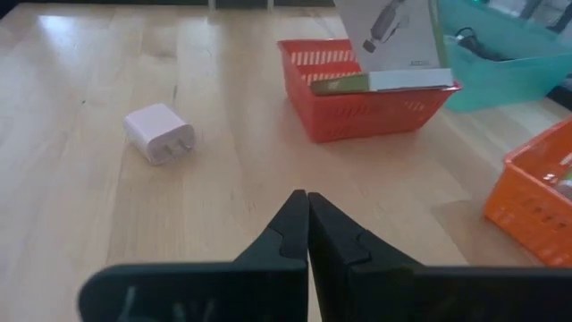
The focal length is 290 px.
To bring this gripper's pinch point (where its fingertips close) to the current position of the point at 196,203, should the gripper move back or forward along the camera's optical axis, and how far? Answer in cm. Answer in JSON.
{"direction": "forward", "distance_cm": 10.2}

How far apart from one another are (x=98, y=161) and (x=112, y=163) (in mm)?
11

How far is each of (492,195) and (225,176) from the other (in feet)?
0.68

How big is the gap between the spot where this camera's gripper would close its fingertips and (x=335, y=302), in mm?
42

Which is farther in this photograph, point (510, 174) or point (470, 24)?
point (470, 24)

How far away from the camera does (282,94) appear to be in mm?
331

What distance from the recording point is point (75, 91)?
0.30 m

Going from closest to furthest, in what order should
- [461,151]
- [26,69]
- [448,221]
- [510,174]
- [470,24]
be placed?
[510,174] → [448,221] → [461,151] → [26,69] → [470,24]

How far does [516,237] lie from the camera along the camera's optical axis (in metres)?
0.21

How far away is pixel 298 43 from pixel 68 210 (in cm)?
25.0

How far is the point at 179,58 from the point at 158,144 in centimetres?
18.9

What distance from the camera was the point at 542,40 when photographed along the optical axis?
0.40 m

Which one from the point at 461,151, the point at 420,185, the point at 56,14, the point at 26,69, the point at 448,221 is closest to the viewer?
the point at 448,221

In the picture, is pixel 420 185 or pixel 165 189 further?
pixel 420 185

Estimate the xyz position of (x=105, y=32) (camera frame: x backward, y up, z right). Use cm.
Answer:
(-40.2, 17.9, -25.1)

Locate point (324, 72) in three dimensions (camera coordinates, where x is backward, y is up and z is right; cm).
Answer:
(-33.1, 10.1, 4.5)

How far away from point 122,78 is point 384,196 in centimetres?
30.2

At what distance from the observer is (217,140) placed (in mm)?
263

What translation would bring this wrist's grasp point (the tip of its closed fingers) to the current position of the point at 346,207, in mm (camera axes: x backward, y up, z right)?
(-114, -17, 36)

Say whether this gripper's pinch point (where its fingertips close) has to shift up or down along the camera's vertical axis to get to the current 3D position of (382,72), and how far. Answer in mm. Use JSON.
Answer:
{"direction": "up", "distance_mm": 89}

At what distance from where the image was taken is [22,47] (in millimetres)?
350

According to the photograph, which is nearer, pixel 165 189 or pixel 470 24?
pixel 165 189

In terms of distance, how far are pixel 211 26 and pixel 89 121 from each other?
10.31 inches

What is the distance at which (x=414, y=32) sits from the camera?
252 mm

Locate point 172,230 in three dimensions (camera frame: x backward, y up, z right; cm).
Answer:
(-19.4, -4.7, -7.6)

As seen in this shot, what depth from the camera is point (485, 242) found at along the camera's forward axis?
0.697 feet

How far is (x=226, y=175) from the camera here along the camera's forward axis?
234 mm
